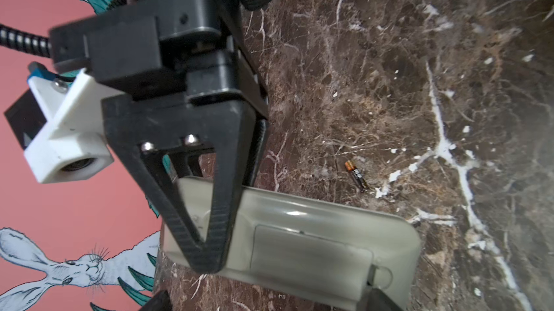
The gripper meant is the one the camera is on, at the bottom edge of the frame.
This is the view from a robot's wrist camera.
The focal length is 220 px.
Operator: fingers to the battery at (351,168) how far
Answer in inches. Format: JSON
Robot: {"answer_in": 9}
